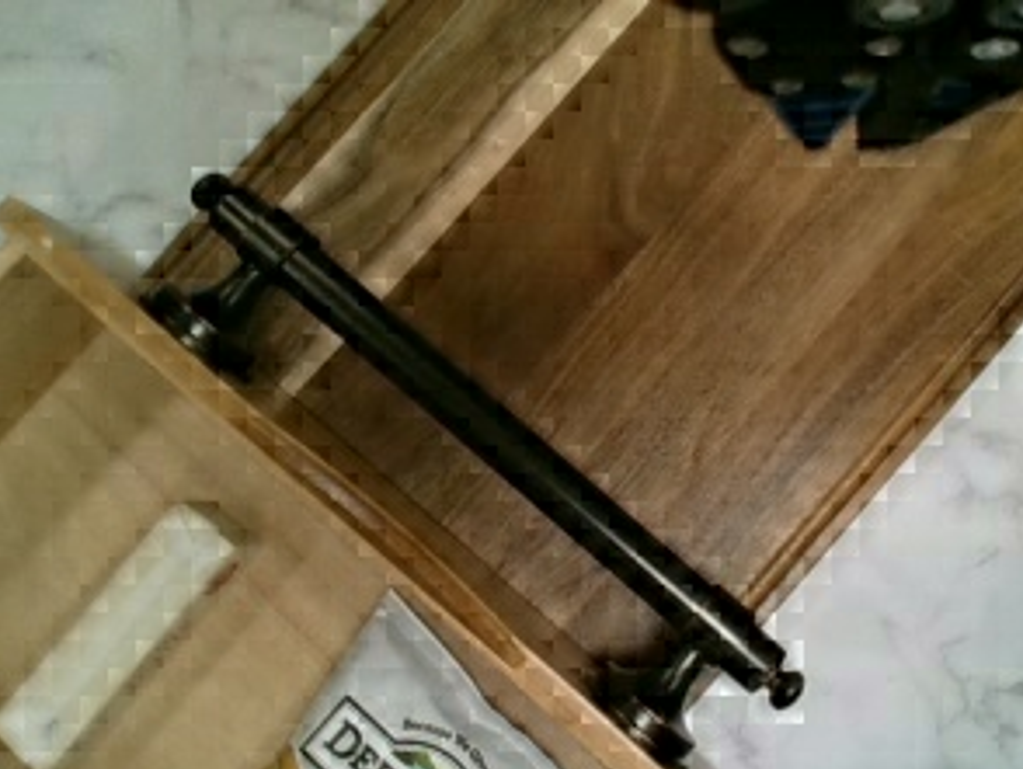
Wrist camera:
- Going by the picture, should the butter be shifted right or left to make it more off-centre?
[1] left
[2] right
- 1
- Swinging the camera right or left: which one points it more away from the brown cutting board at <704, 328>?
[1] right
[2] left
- 2
